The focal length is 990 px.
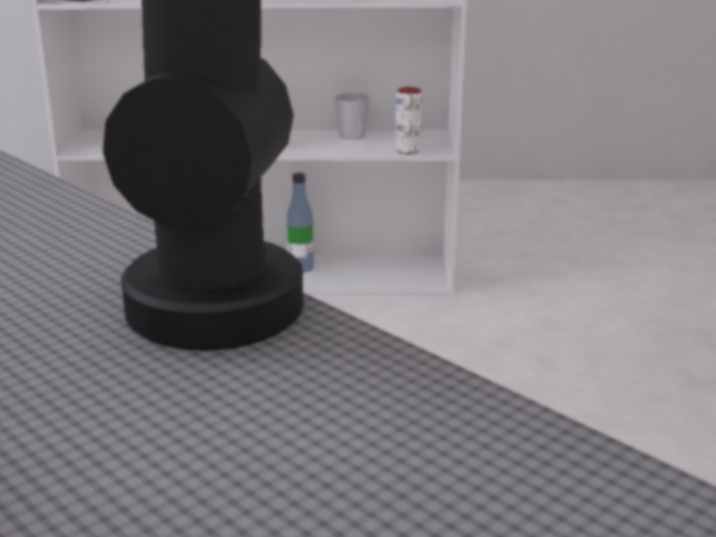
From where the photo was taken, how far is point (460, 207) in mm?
2725

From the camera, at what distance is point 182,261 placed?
0.668 m

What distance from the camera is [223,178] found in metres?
0.620

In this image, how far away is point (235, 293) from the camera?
0.668 metres

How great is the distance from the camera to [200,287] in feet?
2.211

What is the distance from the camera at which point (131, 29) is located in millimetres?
2179

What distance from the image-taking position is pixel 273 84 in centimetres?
68.2

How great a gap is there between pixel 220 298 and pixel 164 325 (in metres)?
0.042

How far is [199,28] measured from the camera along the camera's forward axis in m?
0.603

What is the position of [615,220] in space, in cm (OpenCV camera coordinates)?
(67.9, -12.6, 262.7)

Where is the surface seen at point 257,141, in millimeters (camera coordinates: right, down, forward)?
(-64, -80, 625)

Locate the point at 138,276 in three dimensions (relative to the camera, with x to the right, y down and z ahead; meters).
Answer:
(-0.155, 0.006, 0.694)

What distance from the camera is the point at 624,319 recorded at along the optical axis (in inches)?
82.42
